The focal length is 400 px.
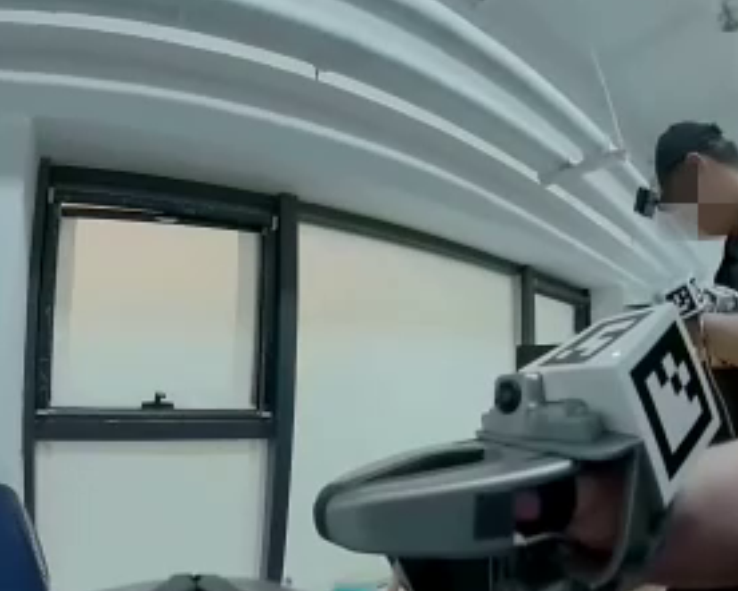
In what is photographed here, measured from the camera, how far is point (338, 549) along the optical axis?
1605 mm

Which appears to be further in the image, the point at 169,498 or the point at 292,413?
the point at 292,413

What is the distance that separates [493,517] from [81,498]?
1.388 meters

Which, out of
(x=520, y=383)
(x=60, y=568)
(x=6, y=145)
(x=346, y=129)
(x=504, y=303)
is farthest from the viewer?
(x=504, y=303)

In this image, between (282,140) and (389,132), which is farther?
(389,132)

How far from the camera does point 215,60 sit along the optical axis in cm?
115.2

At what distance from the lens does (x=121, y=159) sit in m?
1.164

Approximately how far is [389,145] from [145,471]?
1.529m

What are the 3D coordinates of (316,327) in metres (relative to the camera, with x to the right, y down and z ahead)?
(-0.206, 0.129, 1.683)

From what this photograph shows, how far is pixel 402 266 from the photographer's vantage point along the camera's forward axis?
2.060m

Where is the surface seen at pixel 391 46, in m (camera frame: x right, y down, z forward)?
(0.112, -0.733, 1.214)

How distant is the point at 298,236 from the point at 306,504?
1079 millimetres

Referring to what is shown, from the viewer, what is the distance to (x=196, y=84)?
118.1cm

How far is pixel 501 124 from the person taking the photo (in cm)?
162.7

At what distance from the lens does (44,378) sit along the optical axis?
0.956m

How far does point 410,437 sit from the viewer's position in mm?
1945

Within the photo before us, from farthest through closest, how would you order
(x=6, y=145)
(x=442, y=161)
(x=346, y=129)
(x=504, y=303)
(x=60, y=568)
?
(x=504, y=303) > (x=442, y=161) > (x=346, y=129) > (x=60, y=568) > (x=6, y=145)

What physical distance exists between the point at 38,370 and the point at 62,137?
75.0 cm

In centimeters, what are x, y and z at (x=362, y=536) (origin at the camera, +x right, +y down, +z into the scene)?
(0.4, 9.7, 15.3)

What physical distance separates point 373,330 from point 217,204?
86.9cm

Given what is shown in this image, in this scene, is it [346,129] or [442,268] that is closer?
[346,129]

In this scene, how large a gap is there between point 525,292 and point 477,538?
2633 millimetres

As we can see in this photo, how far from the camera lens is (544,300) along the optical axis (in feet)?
9.338
